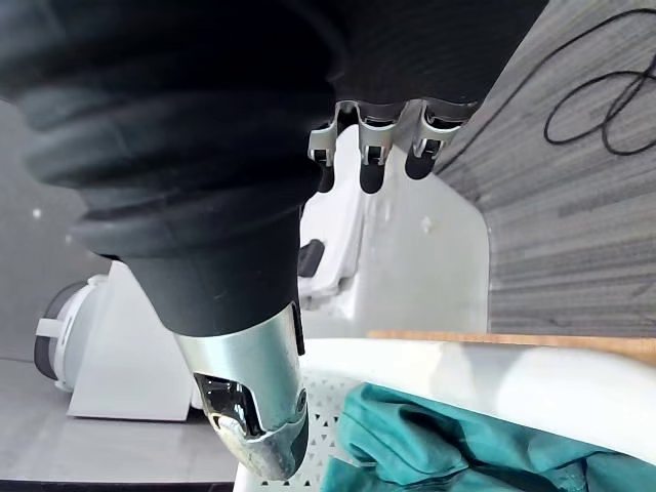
[INFO] the spot at pixel x=207, y=264 range from camera: 5.6 centimetres.
[INFO] the spot at pixel x=339, y=300 range from camera: 56.8 centimetres.
[INFO] the spot at pixel x=608, y=236 range from camera: 55.2 centimetres.
